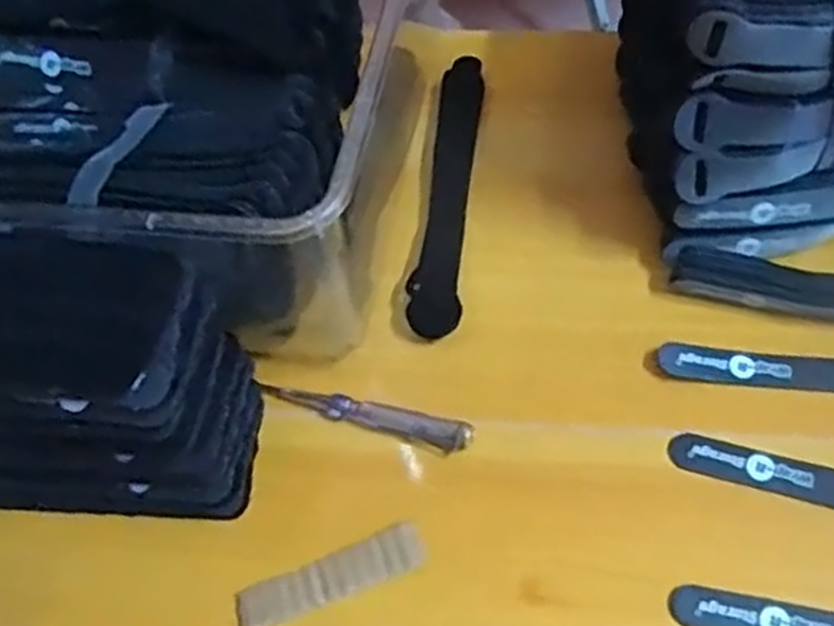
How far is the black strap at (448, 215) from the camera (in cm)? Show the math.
Opposite edges: (459, 58), (429, 341)
Actual size ≈ 17.1 cm
Size in the image = sqrt((459 - 429)^2 + (341 - 58)^2) = 285 px
Focal length ≈ 850 px
Depth = focal length * actual size / size in the image = 850 * 17.1 / 285 = 51.0 cm
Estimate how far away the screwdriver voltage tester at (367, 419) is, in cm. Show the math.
Opposite edges: (263, 393), (470, 440)
Actual size ≈ 10.8 cm
Size in the image = sqrt((470 - 263)^2 + (440 - 393)^2) = 212 px
Depth = focal length * actual size / size in the image = 850 * 10.8 / 212 = 43.3 cm
